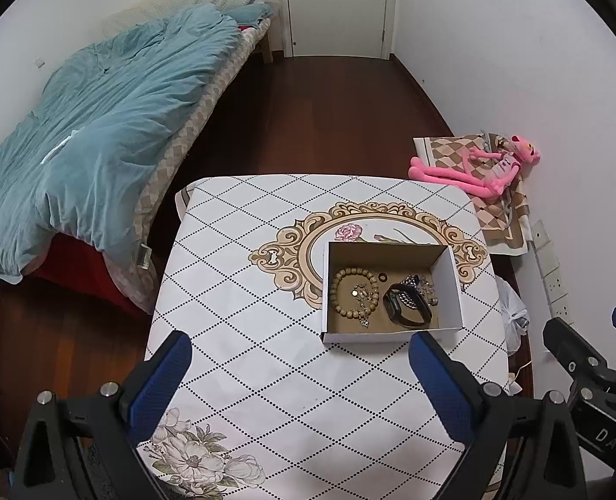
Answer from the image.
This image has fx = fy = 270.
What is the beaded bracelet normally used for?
Wearing on the wrist

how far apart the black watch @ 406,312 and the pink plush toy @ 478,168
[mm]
795 mm

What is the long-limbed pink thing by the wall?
It is a pink plush toy.

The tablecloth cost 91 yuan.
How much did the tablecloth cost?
The tablecloth cost 91 yuan.

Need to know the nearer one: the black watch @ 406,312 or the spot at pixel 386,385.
the spot at pixel 386,385

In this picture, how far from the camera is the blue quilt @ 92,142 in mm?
382 mm

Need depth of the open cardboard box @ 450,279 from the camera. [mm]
334 mm

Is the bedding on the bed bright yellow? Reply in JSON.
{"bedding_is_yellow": false, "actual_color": "blue"}

